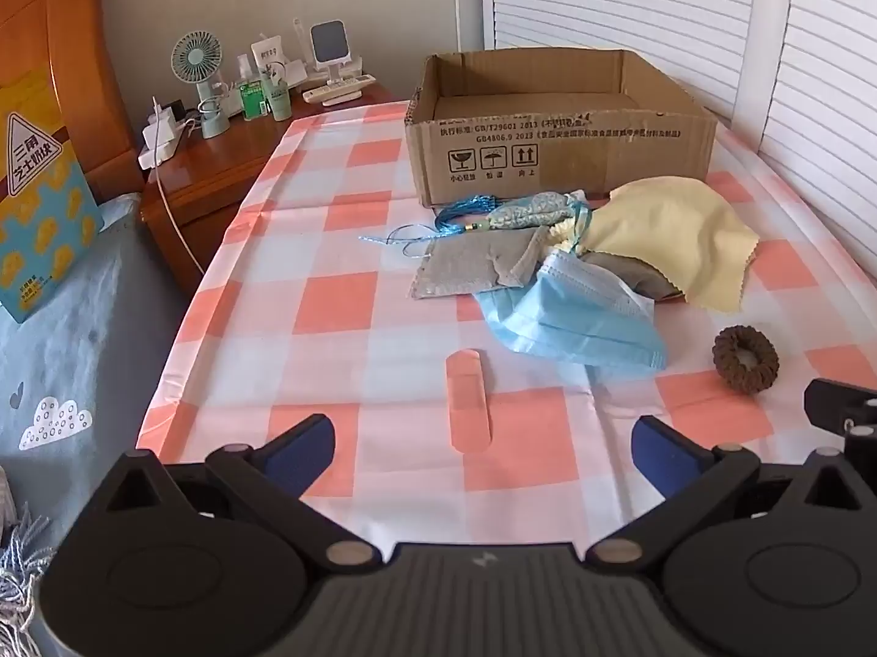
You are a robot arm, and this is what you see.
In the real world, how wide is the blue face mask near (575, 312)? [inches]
2.0 inches.
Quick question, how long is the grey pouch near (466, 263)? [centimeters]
8.4 centimeters.
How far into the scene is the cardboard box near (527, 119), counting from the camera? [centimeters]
31.4 centimeters.
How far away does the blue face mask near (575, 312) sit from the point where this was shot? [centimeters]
23.1 centimeters.
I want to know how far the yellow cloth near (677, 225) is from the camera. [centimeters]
28.8 centimeters.
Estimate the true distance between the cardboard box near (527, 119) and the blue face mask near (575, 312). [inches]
6.5 inches.
